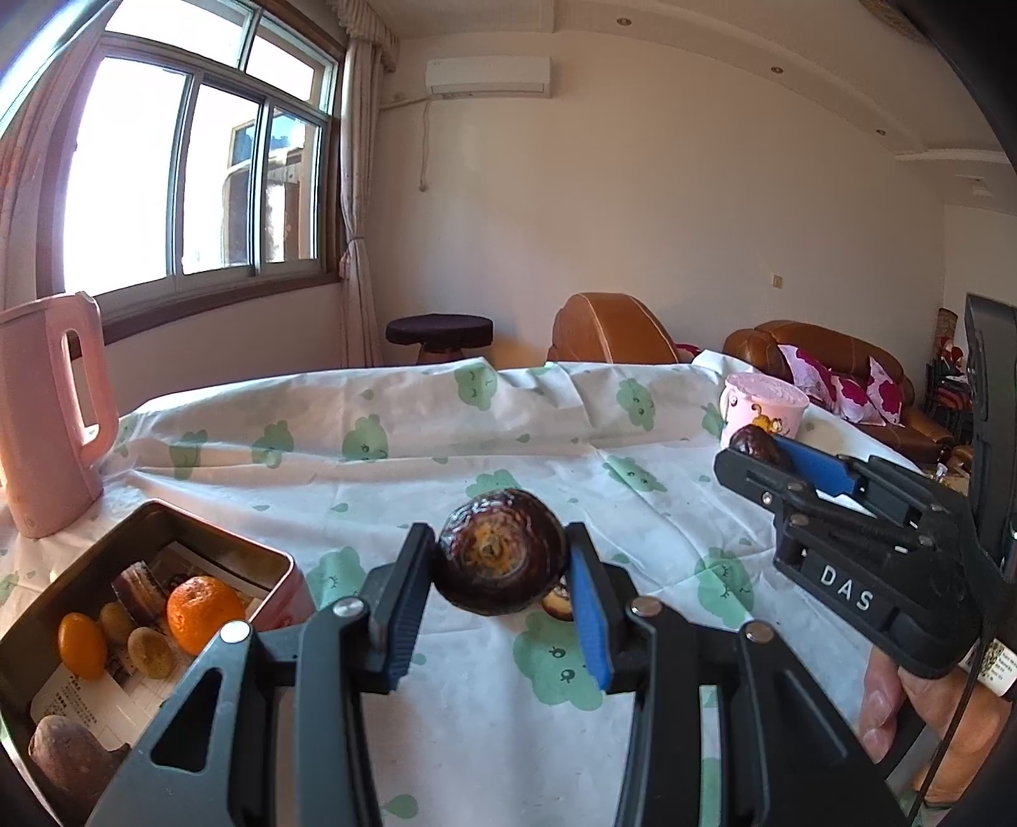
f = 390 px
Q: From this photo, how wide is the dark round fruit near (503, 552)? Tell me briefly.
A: I'd put it at 4.1 centimetres.
